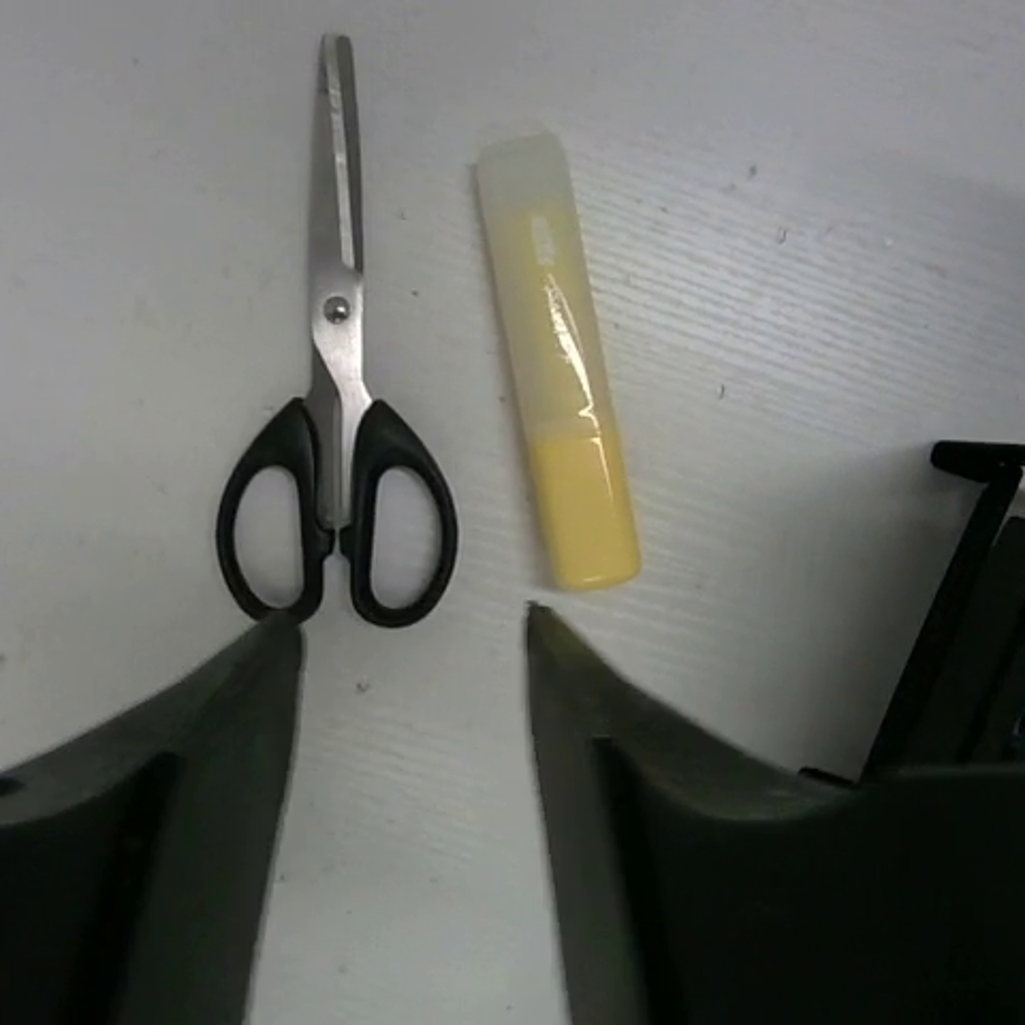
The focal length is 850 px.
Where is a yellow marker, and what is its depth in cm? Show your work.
Pixel: (534, 244)
Edge pixels: (515, 141), (599, 585)
Span in pixels = sqrt((599 - 515)**2 + (585 - 141)**2) = 452 px
True span ~ 11.8 cm
Distance from the camera = focal length * true span / span in pixels = 850 * 11.8 / 452 = 22.2 cm
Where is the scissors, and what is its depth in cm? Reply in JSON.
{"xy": [336, 438], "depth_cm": 22.8}
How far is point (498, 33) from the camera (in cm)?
22.1
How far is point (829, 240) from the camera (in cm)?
22.6
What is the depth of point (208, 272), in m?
0.23
